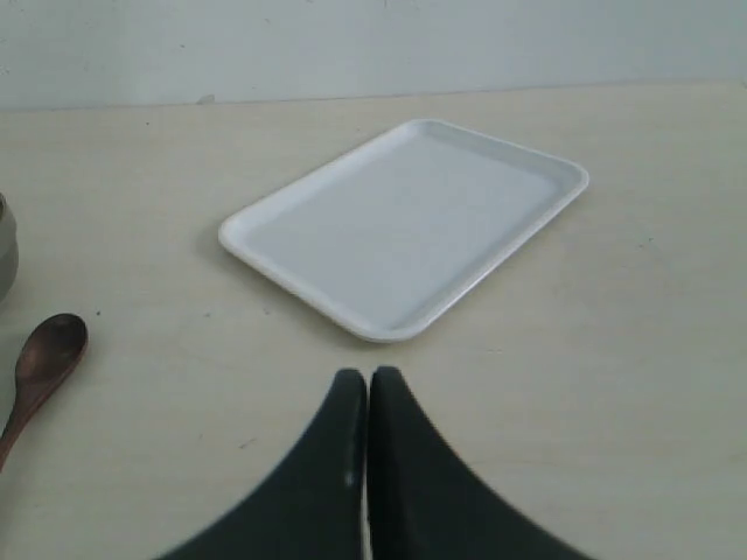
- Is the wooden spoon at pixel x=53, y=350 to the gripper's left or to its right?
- left
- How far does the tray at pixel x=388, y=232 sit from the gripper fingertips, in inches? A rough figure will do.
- 13 inches
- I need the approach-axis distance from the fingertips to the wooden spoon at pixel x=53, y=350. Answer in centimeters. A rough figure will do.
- 21 centimeters
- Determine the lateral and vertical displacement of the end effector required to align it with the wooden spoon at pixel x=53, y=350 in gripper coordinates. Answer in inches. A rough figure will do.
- left: 7 inches; down: 4 inches
